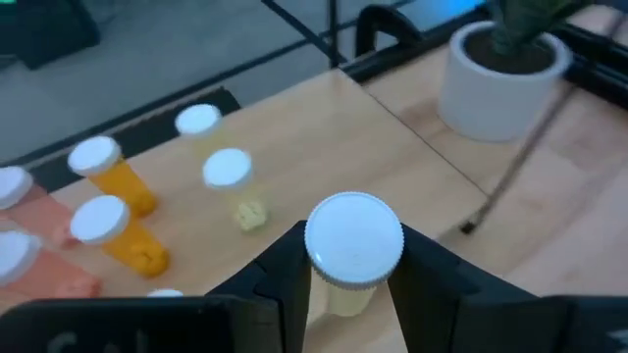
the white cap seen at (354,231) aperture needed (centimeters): 3
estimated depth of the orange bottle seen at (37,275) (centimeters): 16
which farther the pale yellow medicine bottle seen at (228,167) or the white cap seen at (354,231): pale yellow medicine bottle
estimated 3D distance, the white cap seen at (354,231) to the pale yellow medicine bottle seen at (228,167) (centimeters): 11
